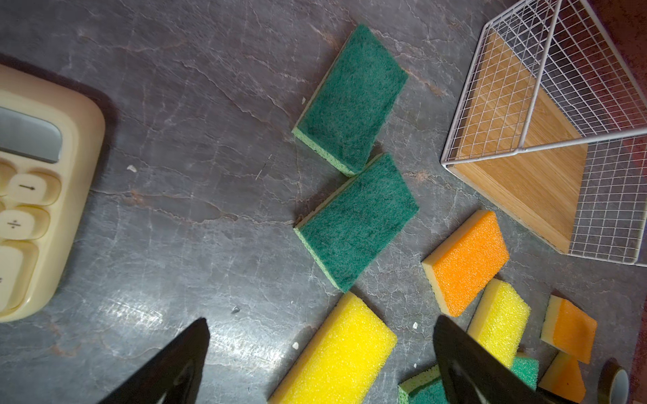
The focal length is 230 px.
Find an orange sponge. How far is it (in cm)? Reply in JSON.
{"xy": [562, 382], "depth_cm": 36.5}
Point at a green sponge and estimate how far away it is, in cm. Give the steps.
Position in the image: (349, 107)
Endpoints: (322, 156), (387, 50)
Size in the image = sqrt((387 - 322)^2 + (156 - 50)^2) = 124 px
Physical size: about 11.8 cm
Distance = focal length * physical size / size in the image = 230 * 11.8 / 124 = 21.9 cm
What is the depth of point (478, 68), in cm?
29.3
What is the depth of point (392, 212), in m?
0.229
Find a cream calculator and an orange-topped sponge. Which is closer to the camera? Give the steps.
Cream calculator: pixel (52, 124), depth: about 13.0 cm
Orange-topped sponge: pixel (466, 261), depth: about 26.7 cm
Comparison: 13.0 < 26.7
Answer: cream calculator
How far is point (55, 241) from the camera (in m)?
0.135
